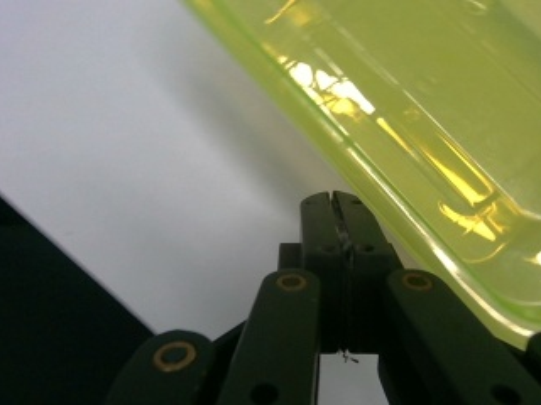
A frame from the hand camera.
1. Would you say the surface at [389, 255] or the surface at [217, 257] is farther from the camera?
The surface at [217, 257]
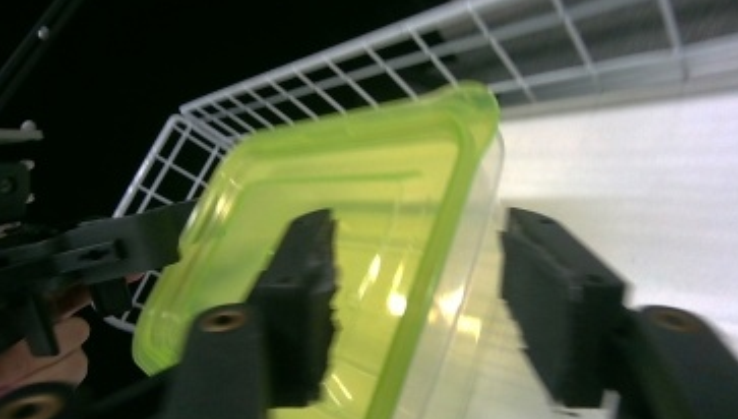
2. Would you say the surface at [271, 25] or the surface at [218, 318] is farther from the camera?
The surface at [271, 25]
